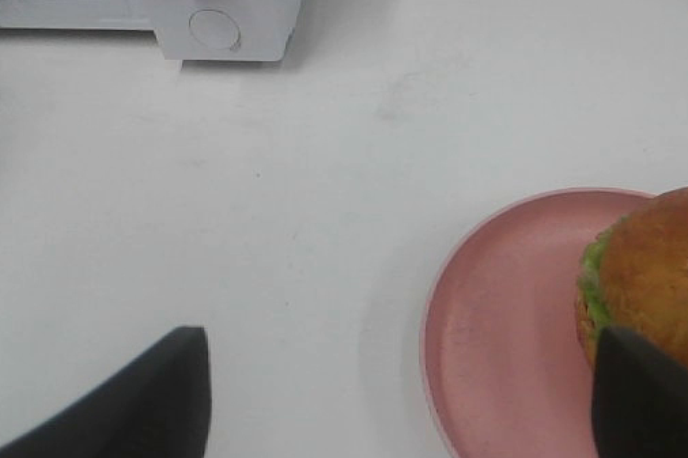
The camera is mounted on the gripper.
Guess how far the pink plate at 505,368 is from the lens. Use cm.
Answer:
36.1 cm
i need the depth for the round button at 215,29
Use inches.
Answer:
19.6 in
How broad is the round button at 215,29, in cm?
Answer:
3.5 cm
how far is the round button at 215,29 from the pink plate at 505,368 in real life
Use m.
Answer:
0.317 m
